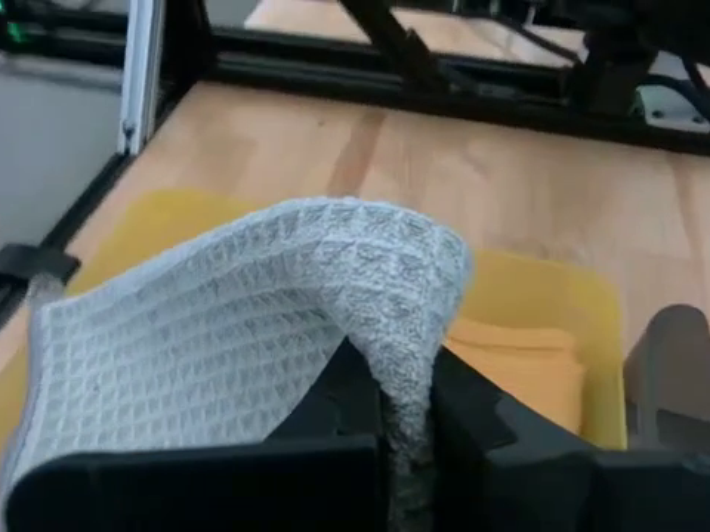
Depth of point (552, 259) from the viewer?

Approximately 30.7 centimetres.

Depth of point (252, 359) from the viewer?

Approximately 12.1 centimetres.

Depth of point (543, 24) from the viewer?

Approximately 43.8 centimetres.

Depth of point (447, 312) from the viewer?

Approximately 8.7 centimetres.

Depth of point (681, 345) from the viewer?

Approximately 21.1 centimetres.

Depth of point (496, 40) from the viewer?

Approximately 44.5 centimetres.

